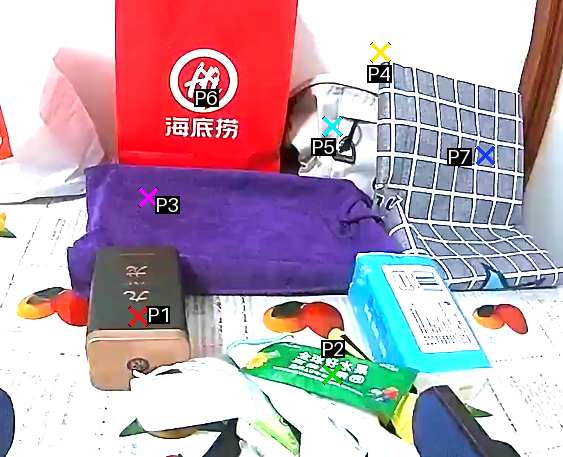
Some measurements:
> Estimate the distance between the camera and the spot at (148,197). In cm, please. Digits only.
58.2
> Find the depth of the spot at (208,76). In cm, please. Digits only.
57.8
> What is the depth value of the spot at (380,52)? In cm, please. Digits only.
73.3
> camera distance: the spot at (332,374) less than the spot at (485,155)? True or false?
true
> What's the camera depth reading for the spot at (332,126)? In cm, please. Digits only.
66.7
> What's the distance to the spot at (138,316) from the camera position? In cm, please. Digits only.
35.1
